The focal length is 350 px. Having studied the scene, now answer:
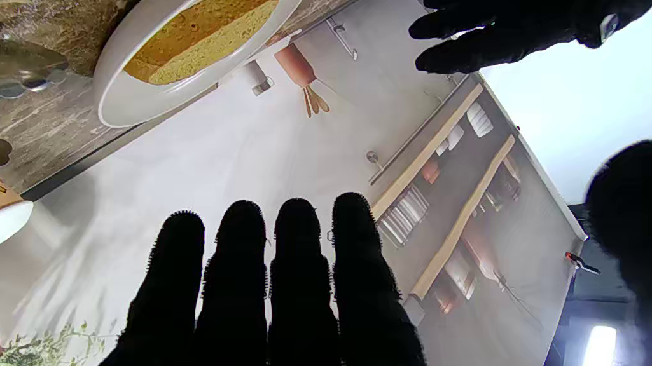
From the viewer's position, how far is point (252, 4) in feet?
1.086

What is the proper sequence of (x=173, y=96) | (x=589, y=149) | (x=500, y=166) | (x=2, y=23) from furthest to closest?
(x=589, y=149) > (x=500, y=166) > (x=173, y=96) > (x=2, y=23)

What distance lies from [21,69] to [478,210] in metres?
1.036

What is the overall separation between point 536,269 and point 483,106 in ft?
1.734

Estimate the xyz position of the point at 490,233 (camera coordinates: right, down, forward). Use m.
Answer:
(0.470, 0.144, 1.024)

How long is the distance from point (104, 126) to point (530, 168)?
1230mm

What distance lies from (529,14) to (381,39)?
0.746m

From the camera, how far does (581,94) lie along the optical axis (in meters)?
1.179

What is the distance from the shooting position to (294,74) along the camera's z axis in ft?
2.728

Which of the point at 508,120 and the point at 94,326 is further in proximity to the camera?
the point at 508,120

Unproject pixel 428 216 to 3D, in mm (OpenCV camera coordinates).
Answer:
(263, 88, 919)

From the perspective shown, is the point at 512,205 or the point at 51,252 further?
the point at 512,205

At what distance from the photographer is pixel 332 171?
2.704 feet

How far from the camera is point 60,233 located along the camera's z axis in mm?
542

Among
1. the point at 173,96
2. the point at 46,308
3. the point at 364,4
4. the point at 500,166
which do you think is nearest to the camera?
the point at 173,96

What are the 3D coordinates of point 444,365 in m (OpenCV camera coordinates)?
(0.283, 0.437, 0.850)

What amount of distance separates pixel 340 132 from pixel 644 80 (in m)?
0.967

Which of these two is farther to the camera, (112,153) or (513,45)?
(112,153)

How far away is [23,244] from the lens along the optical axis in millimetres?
514

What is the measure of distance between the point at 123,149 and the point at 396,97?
2.237ft

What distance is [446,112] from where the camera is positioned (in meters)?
1.036

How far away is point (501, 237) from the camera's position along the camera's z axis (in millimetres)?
1046

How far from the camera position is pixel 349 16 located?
3.072 ft
